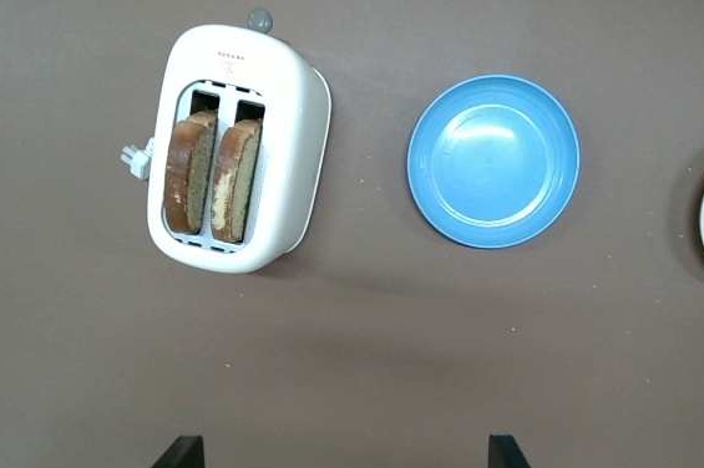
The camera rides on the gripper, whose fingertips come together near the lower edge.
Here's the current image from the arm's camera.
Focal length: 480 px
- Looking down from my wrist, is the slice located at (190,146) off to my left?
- yes
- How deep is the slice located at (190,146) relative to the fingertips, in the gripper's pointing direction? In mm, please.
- About 240 mm.
